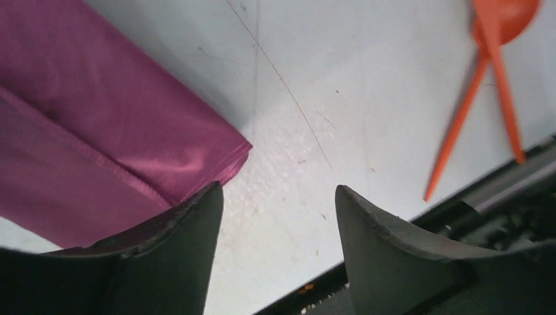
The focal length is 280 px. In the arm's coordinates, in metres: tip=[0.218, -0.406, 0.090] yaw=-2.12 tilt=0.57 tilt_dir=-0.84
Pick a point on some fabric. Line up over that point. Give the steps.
Fabric: at (78, 75)
Where the gripper would land: (259, 149)
Gap right in the picture ≈ -0.115 m
Gap up in the picture ≈ 0.059 m
Picture right, in the arm's axes = (cos(yaw), sin(yaw)) = (cos(-2.12), sin(-2.12)) = (-0.522, -0.853)
Picture up, in the arm's axes = (-sin(yaw), cos(yaw)) = (0.853, -0.522)
Move = gap right * picture right + gap up * picture up = -0.115 * (-0.522, -0.853) + 0.059 * (0.853, -0.522) = (0.110, 0.067) m
New position = tip + move = (0.218, -0.406) + (0.110, 0.067) = (0.328, -0.339) m
Distance to move = sqrt(0.110^2 + 0.067^2) = 0.129 m
Lined up already (within 0.02 m)? 0.129 >= 0.02, so no
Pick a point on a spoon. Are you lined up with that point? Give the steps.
Spoon: at (522, 18)
Where the gripper would land: (259, 149)
Gap right in the picture ≈ 0.190 m
Gap up in the picture ≈ 0.094 m
Picture right, in the arm's axes = (cos(yaw), sin(yaw)) = (cos(-2.12), sin(-2.12)) = (-0.522, -0.853)
Picture up, in the arm's axes = (-sin(yaw), cos(yaw)) = (0.853, -0.522)
Move = gap right * picture right + gap up * picture up = 0.190 * (-0.522, -0.853) + 0.094 * (0.853, -0.522) = (-0.019, -0.211) m
New position = tip + move = (0.218, -0.406) + (-0.019, -0.211) = (0.199, -0.617) m
Distance to move = sqrt((-0.019)^2 + (-0.211)^2) = 0.212 m
Lined up (within 0.02 m)? 0.212 >= 0.02, so no
